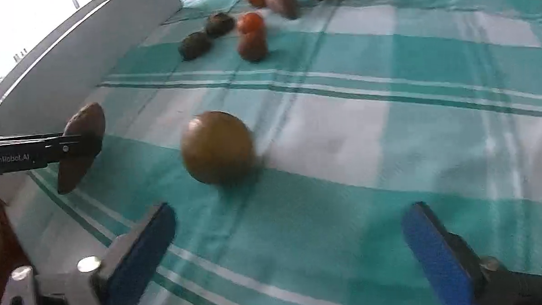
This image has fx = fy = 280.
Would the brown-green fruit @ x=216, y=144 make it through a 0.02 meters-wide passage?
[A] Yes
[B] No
B
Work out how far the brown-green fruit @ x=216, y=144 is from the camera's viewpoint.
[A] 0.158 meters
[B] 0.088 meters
A
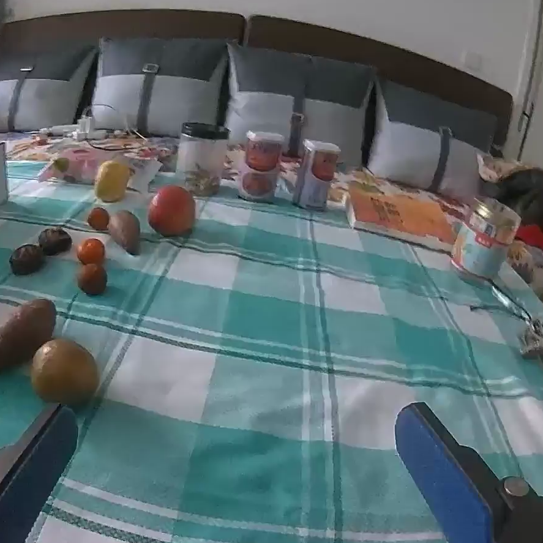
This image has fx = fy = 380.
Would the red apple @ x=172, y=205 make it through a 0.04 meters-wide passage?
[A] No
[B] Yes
A
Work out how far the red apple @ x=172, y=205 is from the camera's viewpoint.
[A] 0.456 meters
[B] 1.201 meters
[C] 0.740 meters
A
